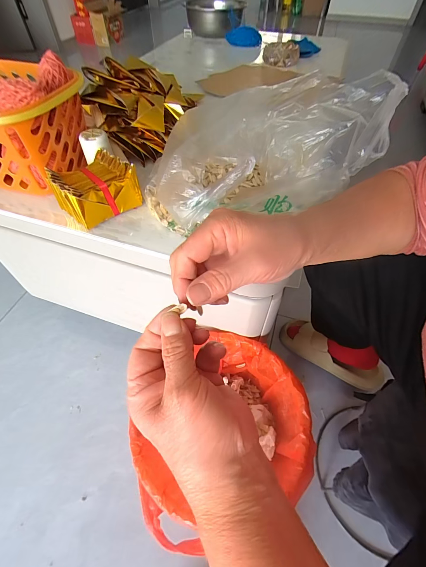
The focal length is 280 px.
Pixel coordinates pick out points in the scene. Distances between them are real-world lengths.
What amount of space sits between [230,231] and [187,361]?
9.9 cm

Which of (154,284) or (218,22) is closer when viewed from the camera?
(154,284)

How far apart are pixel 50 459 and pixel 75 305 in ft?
1.154

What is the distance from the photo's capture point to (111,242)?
433 mm

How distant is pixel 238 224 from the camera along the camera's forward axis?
0.209 metres

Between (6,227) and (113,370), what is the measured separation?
435 mm

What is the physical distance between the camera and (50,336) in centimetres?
81.6

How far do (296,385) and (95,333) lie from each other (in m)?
0.599

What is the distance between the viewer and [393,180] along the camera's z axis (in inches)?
11.98

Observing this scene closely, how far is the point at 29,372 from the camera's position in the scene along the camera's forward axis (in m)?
0.756

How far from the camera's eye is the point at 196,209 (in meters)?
0.334

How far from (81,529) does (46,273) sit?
536 mm

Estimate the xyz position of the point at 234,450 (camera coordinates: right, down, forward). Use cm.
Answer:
(1.3, 10.1, 16.8)

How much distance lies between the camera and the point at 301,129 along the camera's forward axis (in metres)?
0.418

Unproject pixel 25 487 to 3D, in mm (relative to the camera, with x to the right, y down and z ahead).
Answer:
(-400, 436, 590)

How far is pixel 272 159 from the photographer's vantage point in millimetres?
441

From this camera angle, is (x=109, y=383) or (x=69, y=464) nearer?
(x=69, y=464)

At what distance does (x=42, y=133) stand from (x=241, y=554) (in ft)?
1.806

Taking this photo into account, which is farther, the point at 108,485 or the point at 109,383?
the point at 109,383

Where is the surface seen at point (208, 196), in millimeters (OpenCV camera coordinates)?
(-5, -102, 324)

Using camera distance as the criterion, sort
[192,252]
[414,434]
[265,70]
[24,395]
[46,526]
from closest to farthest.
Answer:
[192,252] < [414,434] < [46,526] < [24,395] < [265,70]

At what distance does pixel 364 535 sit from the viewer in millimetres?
549

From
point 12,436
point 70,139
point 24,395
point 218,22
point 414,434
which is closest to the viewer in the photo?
point 414,434
